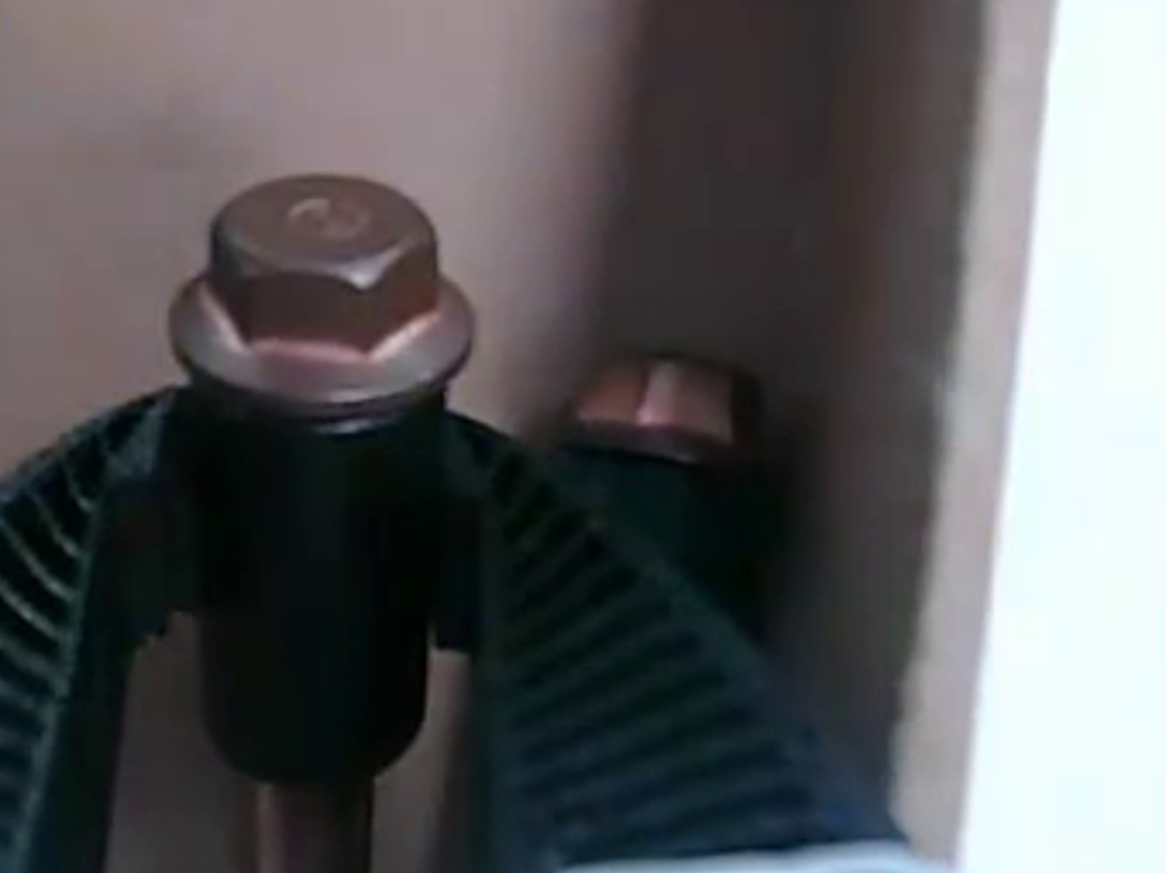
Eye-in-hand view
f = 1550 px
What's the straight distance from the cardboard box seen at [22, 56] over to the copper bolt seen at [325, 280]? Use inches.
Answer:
Roughly 2.9 in.
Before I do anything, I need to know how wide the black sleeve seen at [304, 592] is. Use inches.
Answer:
Roughly 0.8 in.
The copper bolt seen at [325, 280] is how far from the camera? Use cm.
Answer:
Roughly 11.1 cm.
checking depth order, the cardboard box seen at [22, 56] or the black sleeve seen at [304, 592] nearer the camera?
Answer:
The black sleeve.
